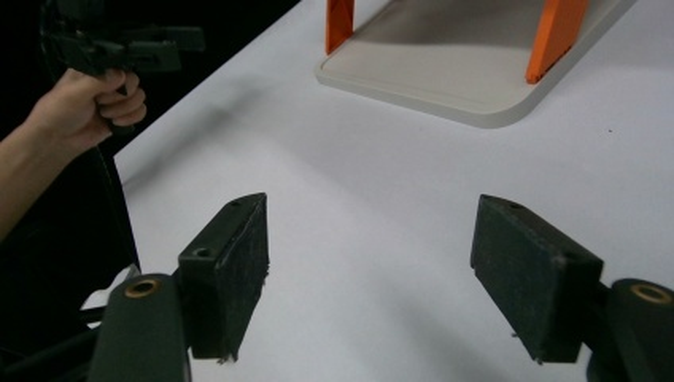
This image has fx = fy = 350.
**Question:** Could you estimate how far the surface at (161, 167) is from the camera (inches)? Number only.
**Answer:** 17.5

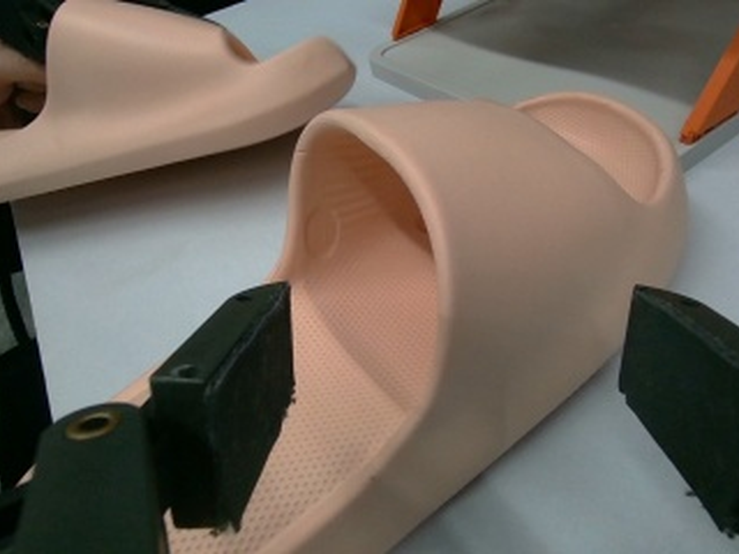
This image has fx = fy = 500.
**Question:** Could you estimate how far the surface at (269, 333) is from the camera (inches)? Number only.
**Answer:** 3.5

